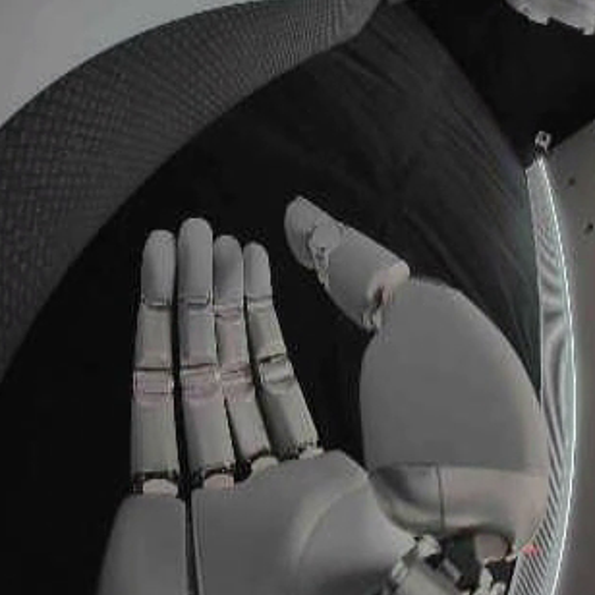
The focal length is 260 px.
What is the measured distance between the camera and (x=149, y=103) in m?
0.190

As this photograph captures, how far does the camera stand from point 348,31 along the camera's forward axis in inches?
19.59

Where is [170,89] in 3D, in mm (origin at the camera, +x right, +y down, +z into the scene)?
(-123, -157, 203)

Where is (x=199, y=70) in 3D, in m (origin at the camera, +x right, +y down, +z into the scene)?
(-0.103, -0.185, 0.220)

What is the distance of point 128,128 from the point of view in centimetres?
18.5

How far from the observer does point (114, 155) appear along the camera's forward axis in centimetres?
18.8

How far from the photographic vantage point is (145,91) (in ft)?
0.577

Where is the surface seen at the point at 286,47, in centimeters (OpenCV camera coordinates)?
(-2.3, -31.3, 33.7)

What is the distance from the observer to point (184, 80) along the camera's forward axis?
210 mm

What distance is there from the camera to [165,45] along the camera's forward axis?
15.9 centimetres

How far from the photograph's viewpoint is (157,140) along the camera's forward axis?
0.767ft

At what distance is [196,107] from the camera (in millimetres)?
259
